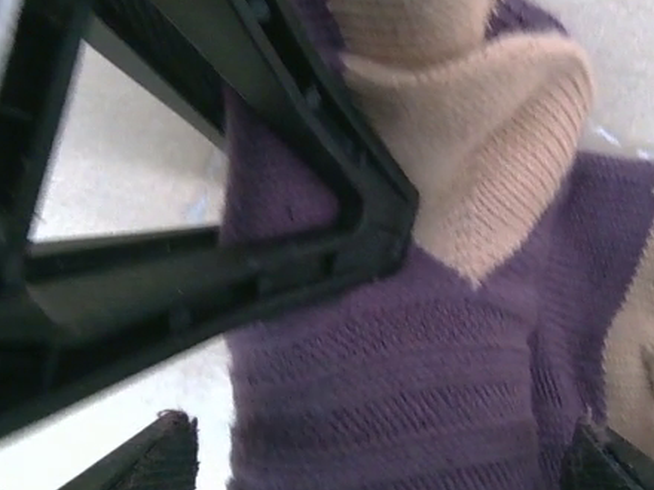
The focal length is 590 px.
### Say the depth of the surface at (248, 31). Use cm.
6.3 cm, roughly.

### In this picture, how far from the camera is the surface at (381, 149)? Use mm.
Roughly 87 mm.

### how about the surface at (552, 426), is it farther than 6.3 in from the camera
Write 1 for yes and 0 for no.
0

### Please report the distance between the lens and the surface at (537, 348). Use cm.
It's about 10.7 cm away.

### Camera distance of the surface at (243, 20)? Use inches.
Maybe 2.4 in.

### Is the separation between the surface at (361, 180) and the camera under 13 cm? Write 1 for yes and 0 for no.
1

